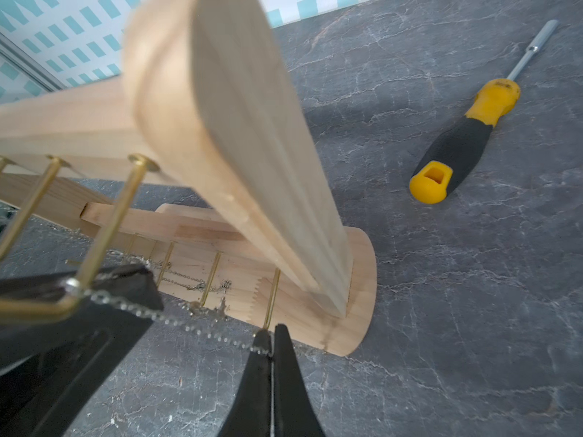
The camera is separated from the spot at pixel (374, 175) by 233 millimetres.
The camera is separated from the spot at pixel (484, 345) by 166 millimetres.
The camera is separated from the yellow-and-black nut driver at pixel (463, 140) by 191 millimetres.
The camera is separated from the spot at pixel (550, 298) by 167 millimetres.
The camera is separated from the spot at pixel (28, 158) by 75 millimetres.
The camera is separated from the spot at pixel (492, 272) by 180 millimetres.
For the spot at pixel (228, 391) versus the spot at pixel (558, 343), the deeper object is the spot at pixel (228, 391).
